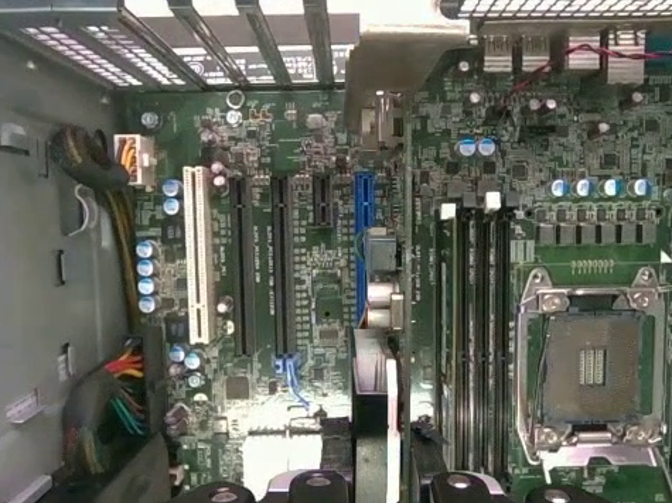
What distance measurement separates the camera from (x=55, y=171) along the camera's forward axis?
8.81 inches

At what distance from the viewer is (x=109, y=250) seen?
26.9 centimetres

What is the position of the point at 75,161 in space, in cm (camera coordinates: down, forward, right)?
(-3.4, 21.6, -10.0)

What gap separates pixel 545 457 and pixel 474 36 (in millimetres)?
207

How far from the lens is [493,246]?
0.910 ft

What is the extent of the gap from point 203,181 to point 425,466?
188mm

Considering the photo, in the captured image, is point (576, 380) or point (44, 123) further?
point (576, 380)

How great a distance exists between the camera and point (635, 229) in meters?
0.269

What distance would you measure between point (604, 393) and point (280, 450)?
0.169m

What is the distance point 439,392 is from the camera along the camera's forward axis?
282 mm

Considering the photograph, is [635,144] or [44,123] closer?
[44,123]

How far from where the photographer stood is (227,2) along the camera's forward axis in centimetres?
17.3

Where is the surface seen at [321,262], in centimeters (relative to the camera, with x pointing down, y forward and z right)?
(0.5, 28.1, -0.7)

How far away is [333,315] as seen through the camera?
28.2 centimetres

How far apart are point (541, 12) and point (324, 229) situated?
0.449ft

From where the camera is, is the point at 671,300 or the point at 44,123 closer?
the point at 44,123

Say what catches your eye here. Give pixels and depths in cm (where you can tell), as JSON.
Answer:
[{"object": "gpu", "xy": [375, 457]}, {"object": "empty processor socket", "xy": [594, 372], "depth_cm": 28.0}, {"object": "motherboard", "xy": [609, 174], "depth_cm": 27.5}]

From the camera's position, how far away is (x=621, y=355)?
27.8cm
